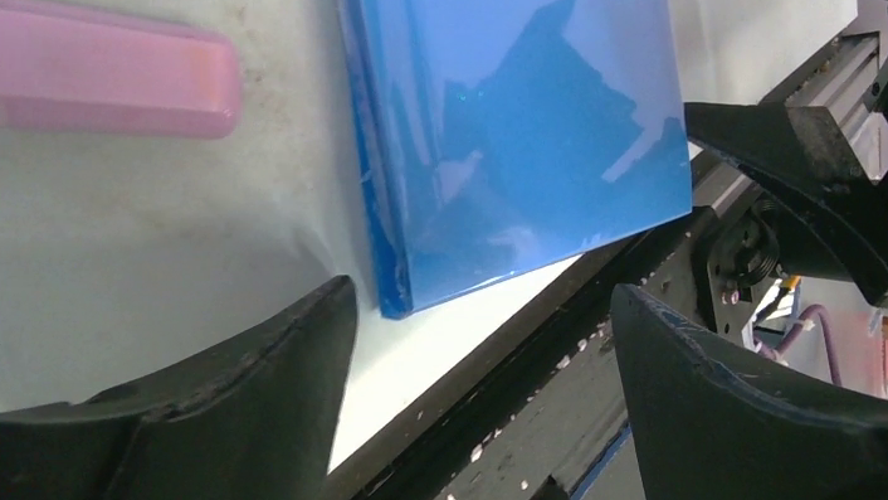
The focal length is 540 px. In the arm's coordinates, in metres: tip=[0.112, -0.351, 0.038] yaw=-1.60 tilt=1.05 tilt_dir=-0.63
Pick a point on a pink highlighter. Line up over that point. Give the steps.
Pink highlighter: at (59, 67)
Spot straight below the gripper: (439, 288)
Error right in the image ≈ -0.088 m
Error up in the image ≈ 0.052 m
Image right, in the arm's axes = (cos(yaw), sin(yaw)) = (cos(-1.60), sin(-1.60)) = (-0.029, -1.000)
Image up, in the arm's axes = (-sin(yaw), cos(yaw)) = (1.000, -0.029)
Move = error right × image right + error up × image up = -0.088 × (-0.029, -1.000) + 0.052 × (1.000, -0.029) = (0.055, 0.086) m
Target = tip + move = (0.112, -0.351) + (0.055, 0.086) = (0.167, -0.265) m
Distance to move = √(0.055² + 0.086²) = 0.102 m
Lined up before the move (within 0.02 m)? 0.102 ≥ 0.02, so no
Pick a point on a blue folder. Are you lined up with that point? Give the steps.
Blue folder: at (512, 61)
Spot straight below the gripper: (439, 288)
Error right in the image ≈ 0.031 m
Error up in the image ≈ 0.071 m
Image right, in the arm's axes = (cos(yaw), sin(yaw)) = (cos(-1.60), sin(-1.60)) = (-0.029, -1.000)
Image up, in the arm's axes = (-sin(yaw), cos(yaw)) = (1.000, -0.029)
Move = error right × image right + error up × image up = 0.031 × (-0.029, -1.000) + 0.071 × (1.000, -0.029) = (0.070, -0.033) m
Target = tip + move = (0.112, -0.351) + (0.070, -0.033) = (0.182, -0.384) m
Distance to move = √(0.070² + (-0.033)²) = 0.077 m
Lined up (within 0.02 m)? 0.077 ≥ 0.02, so no
